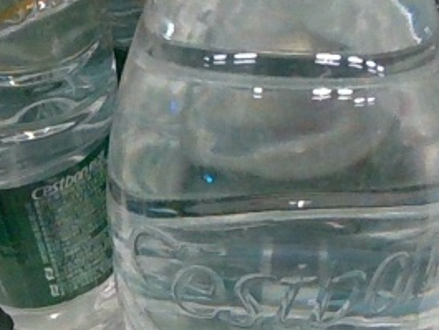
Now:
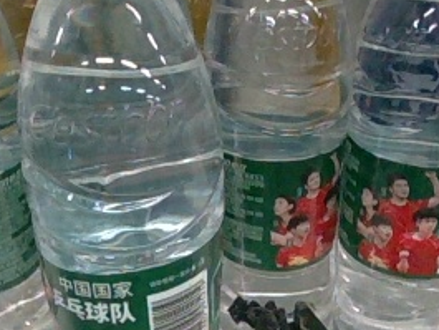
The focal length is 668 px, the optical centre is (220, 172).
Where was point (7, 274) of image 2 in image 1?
[86, 276]
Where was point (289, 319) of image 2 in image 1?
on the gripper
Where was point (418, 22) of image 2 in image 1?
out of view
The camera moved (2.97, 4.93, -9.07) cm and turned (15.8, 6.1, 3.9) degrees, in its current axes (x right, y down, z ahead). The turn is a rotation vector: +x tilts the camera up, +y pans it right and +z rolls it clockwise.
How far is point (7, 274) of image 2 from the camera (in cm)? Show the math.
In image 1: (86, 276)
Lens distortion: small
Without the rotation = (86, 276) rotated by (-15.8, -6.1, -3.9) degrees = (9, 498)
Parallax in y = 498 - 274 = 224 px
Pixels from centre = 498 - 172 = 326 px
Depth = (focal length * move down - pixels from centre * move ahead) / parallax = (668 * 4.93 - 326 * (-9.07)) / 224 = (3293.24 - (-2956.82)) / 224 = 6250.06 / 224 = 27.9 cm
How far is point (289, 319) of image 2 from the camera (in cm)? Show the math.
In image 1: it moves with the camera, so can't triangulate
Depth ≈ 9.8 cm
